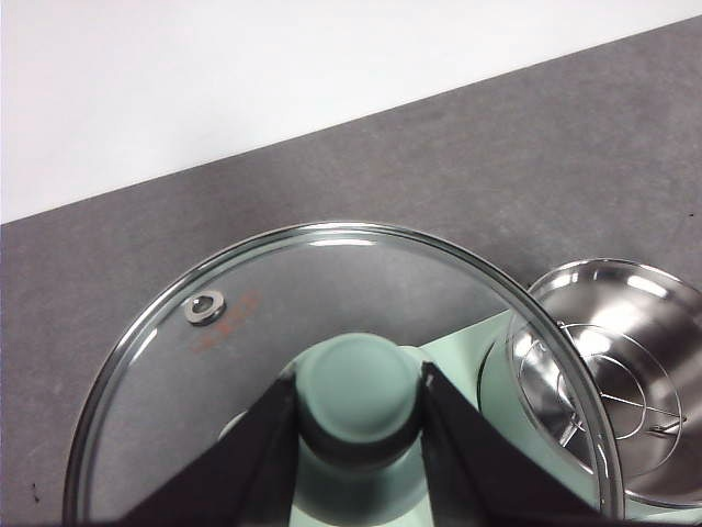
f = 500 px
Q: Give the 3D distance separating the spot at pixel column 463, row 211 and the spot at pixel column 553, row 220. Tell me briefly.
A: Somewhere around 3.8 inches.
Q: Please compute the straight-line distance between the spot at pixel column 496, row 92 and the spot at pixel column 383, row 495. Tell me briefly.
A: Around 24.7 inches.
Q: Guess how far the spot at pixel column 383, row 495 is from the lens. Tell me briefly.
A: About 4.6 inches from the camera.
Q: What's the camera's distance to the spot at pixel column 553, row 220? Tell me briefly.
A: It's roughly 21.4 inches from the lens.
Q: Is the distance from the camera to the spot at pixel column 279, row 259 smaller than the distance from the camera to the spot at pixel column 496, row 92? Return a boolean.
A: true
